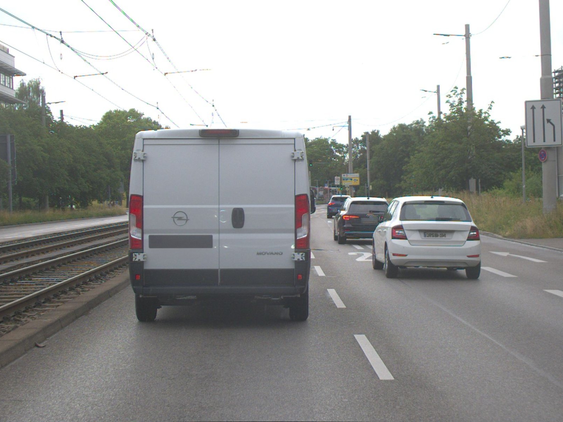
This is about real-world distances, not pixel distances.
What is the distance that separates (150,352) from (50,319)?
7.36 feet

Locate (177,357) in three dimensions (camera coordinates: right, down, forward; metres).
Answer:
(-0.95, 1.33, 11.01)

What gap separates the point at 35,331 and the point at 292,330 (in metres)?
2.84

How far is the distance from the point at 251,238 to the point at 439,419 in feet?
15.8

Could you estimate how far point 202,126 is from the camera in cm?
1260

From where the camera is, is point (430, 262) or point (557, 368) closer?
point (557, 368)

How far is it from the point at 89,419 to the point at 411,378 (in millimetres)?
2973

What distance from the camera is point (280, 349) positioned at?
1194cm

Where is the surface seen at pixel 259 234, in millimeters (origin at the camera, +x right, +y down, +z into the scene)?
(-230, 244, 12611)

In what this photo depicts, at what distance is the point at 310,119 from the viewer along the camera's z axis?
12616mm

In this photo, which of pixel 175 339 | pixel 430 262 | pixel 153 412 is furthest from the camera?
pixel 430 262

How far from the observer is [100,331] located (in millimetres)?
13090

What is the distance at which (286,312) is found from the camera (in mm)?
13147

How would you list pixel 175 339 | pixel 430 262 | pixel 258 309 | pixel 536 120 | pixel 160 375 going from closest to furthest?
pixel 160 375, pixel 175 339, pixel 258 309, pixel 430 262, pixel 536 120

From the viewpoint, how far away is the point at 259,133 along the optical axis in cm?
1263

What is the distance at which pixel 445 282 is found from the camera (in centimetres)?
2011

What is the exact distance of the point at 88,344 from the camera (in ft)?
39.5

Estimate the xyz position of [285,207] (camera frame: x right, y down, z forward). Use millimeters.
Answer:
(39, -38, 12607)

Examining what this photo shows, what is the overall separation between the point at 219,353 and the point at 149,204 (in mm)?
1923

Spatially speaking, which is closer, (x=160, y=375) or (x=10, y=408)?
(x=10, y=408)

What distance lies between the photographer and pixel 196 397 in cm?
893

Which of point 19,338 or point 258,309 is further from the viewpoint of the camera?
point 258,309

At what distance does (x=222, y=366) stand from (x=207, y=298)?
6.77ft
